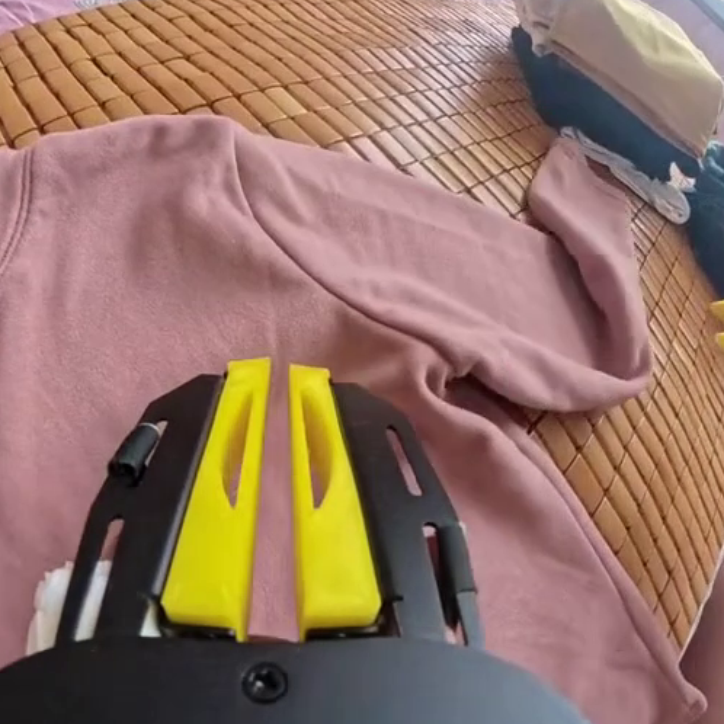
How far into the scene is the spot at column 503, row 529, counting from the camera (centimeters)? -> It's roughly 21.3cm from the lens.
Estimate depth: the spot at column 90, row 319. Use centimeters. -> About 16.6cm.
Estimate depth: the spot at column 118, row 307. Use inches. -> Close to 6.8in.
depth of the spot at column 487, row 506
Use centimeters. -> I'd estimate 21.3cm.
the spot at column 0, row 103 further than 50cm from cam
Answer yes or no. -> no
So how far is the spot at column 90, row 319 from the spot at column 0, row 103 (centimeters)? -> 23.1cm or so.
